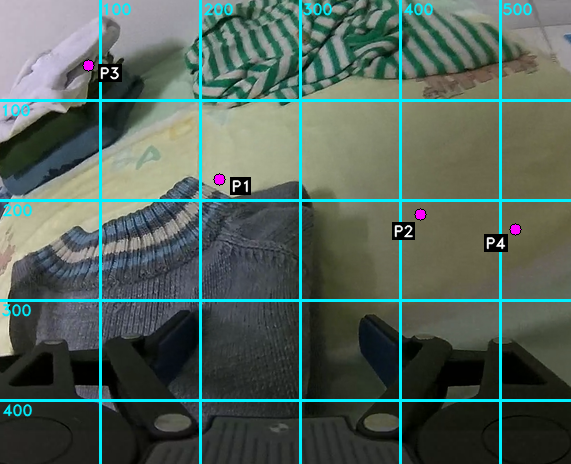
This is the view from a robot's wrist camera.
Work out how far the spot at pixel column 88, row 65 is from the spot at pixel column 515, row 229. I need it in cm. 46.4
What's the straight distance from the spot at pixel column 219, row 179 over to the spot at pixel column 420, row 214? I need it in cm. 16.3
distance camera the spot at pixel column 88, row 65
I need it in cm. 35.5
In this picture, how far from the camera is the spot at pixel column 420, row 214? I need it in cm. 19.9
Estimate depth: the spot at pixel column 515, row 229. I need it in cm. 16.8
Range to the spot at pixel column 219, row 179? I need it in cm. 28.7
